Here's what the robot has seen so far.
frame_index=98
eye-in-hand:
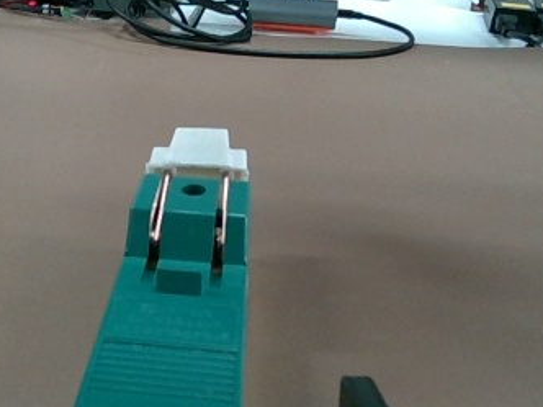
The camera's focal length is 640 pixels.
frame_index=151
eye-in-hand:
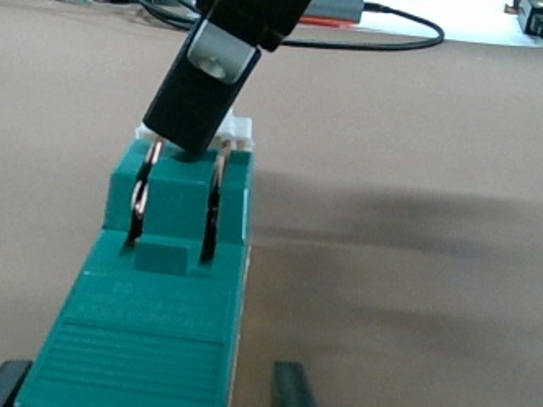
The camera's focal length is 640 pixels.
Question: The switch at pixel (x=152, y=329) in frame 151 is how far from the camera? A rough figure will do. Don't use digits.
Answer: Fifteen centimetres

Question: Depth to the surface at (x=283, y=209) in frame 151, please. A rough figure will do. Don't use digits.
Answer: Twenty-eight centimetres

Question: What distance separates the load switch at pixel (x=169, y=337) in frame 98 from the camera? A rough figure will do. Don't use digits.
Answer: Eighteen centimetres

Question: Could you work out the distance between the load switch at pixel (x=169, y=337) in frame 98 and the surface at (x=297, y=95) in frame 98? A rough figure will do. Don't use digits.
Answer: Thirty-two centimetres

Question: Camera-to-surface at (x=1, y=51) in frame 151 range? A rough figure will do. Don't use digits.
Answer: Forty-four centimetres

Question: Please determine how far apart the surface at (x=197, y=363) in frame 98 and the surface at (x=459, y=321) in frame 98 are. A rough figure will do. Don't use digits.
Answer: Twelve centimetres

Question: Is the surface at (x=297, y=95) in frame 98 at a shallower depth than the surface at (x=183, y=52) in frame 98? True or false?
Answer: True

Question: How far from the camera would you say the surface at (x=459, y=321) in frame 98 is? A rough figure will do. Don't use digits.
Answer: Twenty-six centimetres

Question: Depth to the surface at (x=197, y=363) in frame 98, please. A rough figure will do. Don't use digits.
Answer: Eighteen centimetres

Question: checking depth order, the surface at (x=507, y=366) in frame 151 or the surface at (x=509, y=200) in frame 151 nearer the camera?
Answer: The surface at (x=507, y=366) in frame 151

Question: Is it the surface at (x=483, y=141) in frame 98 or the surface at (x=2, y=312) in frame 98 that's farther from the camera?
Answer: The surface at (x=483, y=141) in frame 98

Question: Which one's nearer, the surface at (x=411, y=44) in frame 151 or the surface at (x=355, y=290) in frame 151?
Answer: The surface at (x=355, y=290) in frame 151

